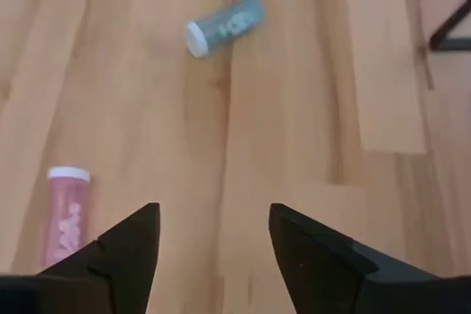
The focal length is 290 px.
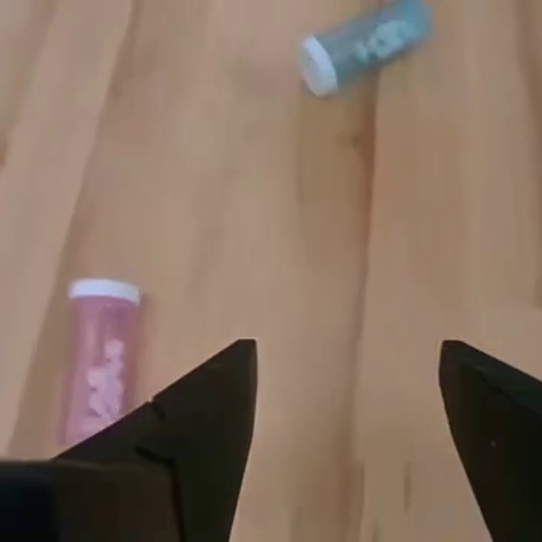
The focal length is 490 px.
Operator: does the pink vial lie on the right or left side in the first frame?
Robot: left
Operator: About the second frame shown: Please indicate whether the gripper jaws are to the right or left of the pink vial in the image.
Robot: right
